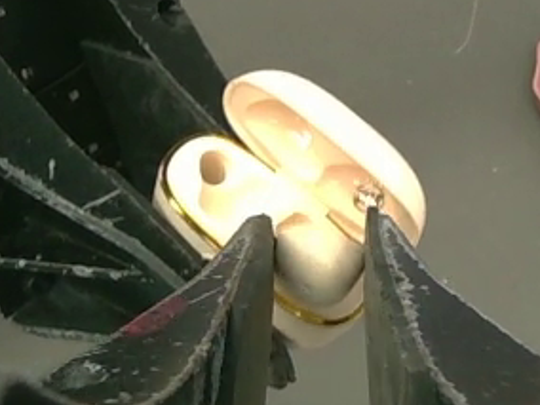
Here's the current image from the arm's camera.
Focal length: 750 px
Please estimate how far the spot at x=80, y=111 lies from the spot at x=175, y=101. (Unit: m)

approx. 0.035 m

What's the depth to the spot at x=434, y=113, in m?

approx. 0.577 m

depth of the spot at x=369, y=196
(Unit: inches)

approx. 6.1 in

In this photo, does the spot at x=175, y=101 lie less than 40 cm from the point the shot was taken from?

yes

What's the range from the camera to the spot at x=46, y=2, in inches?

approx. 7.2 in

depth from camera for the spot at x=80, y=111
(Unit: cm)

approx. 19.9 cm

